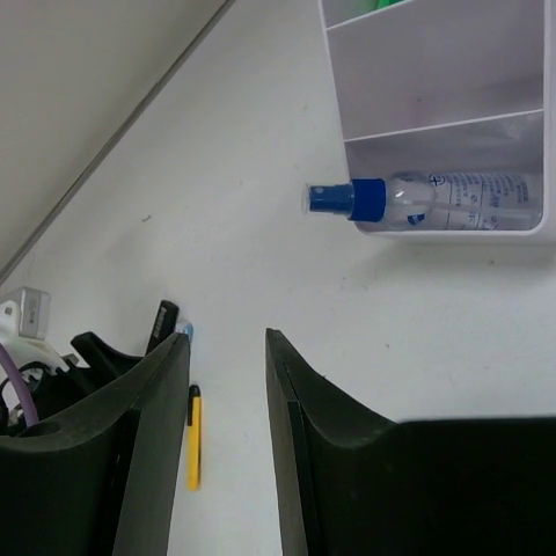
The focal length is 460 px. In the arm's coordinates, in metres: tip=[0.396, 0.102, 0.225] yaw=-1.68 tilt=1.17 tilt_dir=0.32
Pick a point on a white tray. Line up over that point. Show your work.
White tray: pixel (447, 83)
Going straight down, the gripper lands at: (453, 335)
Error right in the picture ≈ 0.019 m
Error up in the picture ≈ 0.150 m
Picture right, in the arm's axes = (cos(yaw), sin(yaw)) = (cos(-1.68), sin(-1.68)) = (-0.109, -0.994)
Picture up, in the arm's axes = (-sin(yaw), cos(yaw)) = (0.994, -0.109)
Move = error right × picture right + error up × picture up = 0.019 × (-0.109, -0.994) + 0.150 × (0.994, -0.109) = (0.147, -0.035) m
Goal = tip + move = (0.396, 0.102) + (0.147, -0.035) = (0.543, 0.067) m
Length of the move = √(0.147² + (-0.035)²) = 0.151 m
Lined up already (within 0.02 m)? 0.151 ≥ 0.02, so no
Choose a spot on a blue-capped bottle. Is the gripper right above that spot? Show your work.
Blue-capped bottle: pixel (411, 199)
Going straight down, the gripper lands at: (453, 335)
Error right in the picture ≈ 0.012 m (measured parallel to the ground, though from here the point appears left of the landing spot)
Error up in the picture ≈ 0.070 m
Picture right, in the arm's axes = (cos(yaw), sin(yaw)) = (cos(-1.68), sin(-1.68)) = (-0.109, -0.994)
Picture up, in the arm's axes = (-sin(yaw), cos(yaw)) = (0.994, -0.109)
Move = error right × picture right + error up × picture up = 0.012 × (-0.109, -0.994) + 0.070 × (0.994, -0.109) = (0.068, -0.020) m
Goal = tip + move = (0.396, 0.102) + (0.068, -0.020) = (0.464, 0.082) m
Length of the move = √(0.068² + (-0.020)²) = 0.071 m
Lined up (within 0.02 m)? 0.071 ≥ 0.02, so no
